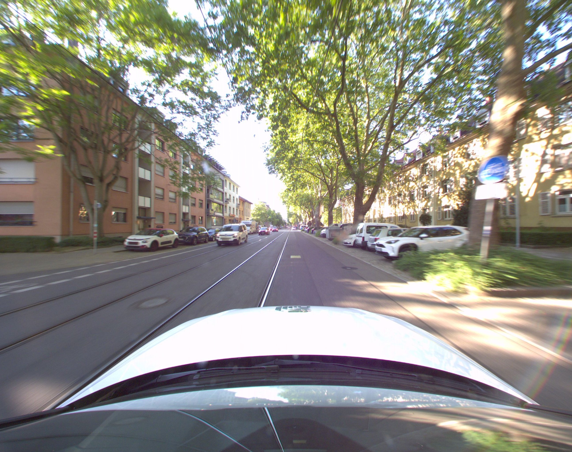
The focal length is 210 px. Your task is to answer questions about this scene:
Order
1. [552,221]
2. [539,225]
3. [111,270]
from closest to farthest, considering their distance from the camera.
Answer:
[111,270]
[539,225]
[552,221]

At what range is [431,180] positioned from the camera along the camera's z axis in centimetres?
2652

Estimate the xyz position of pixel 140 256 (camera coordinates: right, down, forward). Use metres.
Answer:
(-8.19, 1.73, 11.75)

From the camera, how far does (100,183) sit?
1457 cm

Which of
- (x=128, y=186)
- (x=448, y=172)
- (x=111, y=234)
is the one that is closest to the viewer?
(x=111, y=234)

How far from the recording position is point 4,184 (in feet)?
47.9

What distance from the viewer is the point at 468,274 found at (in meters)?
4.93

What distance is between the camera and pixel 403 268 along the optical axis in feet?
24.2

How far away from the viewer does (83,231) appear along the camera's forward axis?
16.2 m

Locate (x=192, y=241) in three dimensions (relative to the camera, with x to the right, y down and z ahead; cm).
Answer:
(-845, 144, 1856)

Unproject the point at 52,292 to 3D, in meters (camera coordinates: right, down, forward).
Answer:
(-5.58, 1.58, 5.04)

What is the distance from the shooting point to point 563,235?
12386mm

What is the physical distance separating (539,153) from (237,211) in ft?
191

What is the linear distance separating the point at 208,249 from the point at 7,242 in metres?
10.4

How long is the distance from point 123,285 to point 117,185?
1860cm

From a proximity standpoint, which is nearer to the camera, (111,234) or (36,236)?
(36,236)

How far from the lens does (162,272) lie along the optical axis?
23.1 feet

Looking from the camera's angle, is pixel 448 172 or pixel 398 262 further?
pixel 448 172

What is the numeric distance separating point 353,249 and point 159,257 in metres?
11.6

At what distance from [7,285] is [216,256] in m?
6.41

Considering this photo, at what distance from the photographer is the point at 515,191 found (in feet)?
55.1

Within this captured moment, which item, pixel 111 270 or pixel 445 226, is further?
pixel 445 226

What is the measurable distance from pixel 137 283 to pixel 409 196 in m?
34.6
